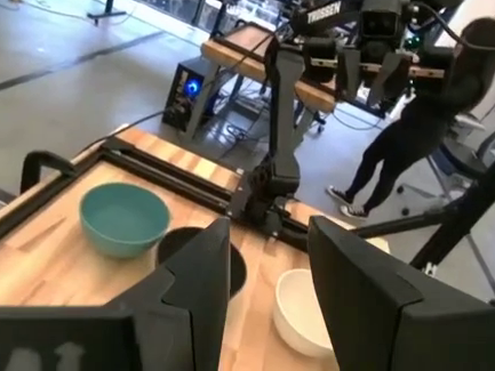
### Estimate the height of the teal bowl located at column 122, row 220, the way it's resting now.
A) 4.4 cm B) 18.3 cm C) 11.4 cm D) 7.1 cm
D

